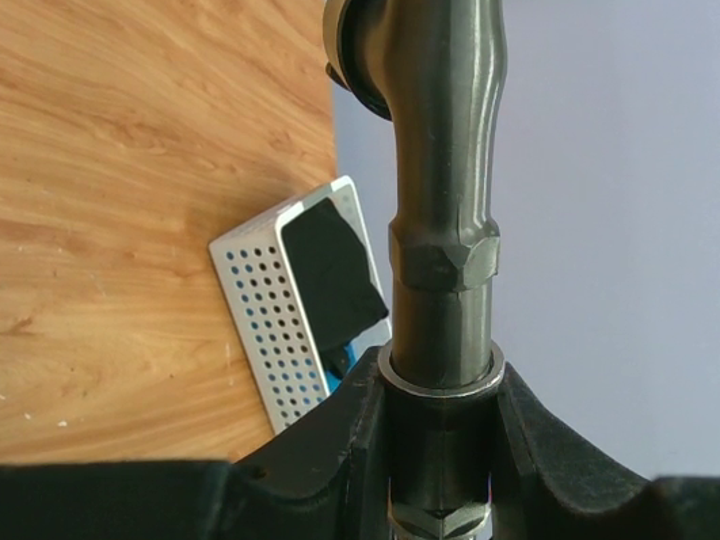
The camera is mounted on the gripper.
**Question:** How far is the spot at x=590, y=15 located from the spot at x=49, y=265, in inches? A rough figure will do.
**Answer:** Approximately 31 in.

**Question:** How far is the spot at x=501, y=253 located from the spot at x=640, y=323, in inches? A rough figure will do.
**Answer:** Approximately 9 in.

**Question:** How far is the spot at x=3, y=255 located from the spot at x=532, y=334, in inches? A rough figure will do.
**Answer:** Approximately 26 in.

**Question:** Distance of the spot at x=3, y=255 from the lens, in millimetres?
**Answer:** 405 mm from the camera.

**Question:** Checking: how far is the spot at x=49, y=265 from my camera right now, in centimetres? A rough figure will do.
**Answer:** The camera is 43 cm from the spot at x=49, y=265.

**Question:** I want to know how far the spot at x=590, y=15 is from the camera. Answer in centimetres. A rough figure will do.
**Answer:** 84 cm, roughly.

